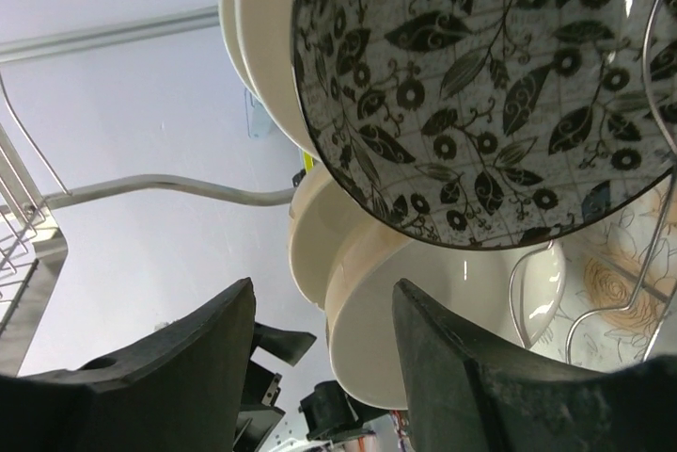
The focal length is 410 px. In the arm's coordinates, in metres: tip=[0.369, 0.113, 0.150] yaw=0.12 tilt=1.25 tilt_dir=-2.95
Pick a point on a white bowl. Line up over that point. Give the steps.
White bowl: pixel (464, 277)
Going straight down, the gripper lands at: (642, 183)
Gap right in the picture ≈ -0.011 m
Gap up in the picture ≈ -0.062 m
Picture right, in the arm's axes = (cos(yaw), sin(yaw)) = (cos(0.12), sin(0.12)) = (0.993, 0.120)
Picture up, in the arm's axes = (-sin(yaw), cos(yaw)) = (-0.120, 0.993)
Move = gap right · picture right + gap up · picture up = -0.011 · (0.993, 0.120) + (-0.062) · (-0.120, 0.993) = (-0.003, -0.063) m
Goal = tip + move = (0.369, 0.113) + (-0.003, -0.063) = (0.366, 0.050) m
Distance to move = √((-0.003)² + (-0.063)²) = 0.063 m
Lined up before moving (within 0.02 m)? 0.063 ≥ 0.02, so no
